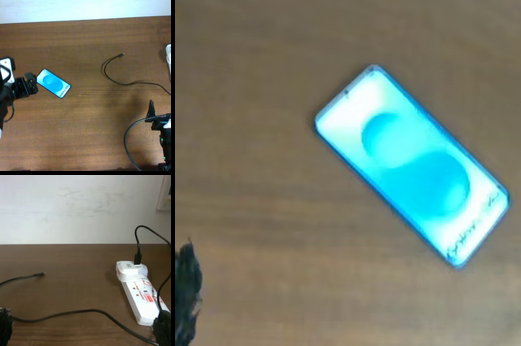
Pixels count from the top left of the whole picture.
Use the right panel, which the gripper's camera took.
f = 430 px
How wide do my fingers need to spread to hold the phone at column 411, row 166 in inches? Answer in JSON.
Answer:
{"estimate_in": 3.0}
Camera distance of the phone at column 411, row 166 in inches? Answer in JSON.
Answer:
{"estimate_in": 13.2}
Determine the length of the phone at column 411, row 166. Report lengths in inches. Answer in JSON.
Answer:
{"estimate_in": 6.4}
